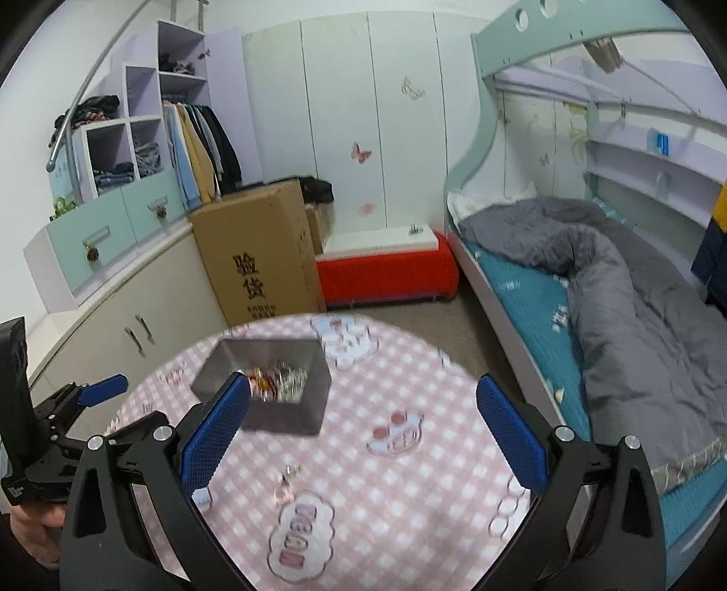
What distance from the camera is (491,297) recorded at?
102.5 cm

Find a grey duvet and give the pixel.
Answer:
(636,318)

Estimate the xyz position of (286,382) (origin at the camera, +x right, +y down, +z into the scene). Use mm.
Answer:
(-98, 110, 340)

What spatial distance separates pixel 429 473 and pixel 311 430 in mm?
128

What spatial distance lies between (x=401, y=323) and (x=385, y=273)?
288 mm

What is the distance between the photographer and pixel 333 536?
179mm

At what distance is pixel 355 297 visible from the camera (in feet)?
5.25

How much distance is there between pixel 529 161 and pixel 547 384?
1.50 metres

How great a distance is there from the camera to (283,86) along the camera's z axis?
127.0 cm

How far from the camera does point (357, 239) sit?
5.329 feet

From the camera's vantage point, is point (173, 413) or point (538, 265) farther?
point (538, 265)

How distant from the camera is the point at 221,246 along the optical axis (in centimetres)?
107.4

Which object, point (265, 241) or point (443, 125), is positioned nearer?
point (265, 241)

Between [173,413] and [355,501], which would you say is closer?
[355,501]

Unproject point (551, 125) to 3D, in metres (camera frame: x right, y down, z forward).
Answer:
(1.240, -1.121, 1.268)

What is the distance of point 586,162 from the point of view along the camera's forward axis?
1.35 m

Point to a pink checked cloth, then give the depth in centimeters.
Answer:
(409, 478), 22.4 centimeters

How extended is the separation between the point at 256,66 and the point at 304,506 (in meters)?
1.95

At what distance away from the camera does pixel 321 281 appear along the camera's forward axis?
60.76 inches

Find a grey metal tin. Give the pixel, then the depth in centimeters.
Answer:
[282,412], 25.2 centimeters
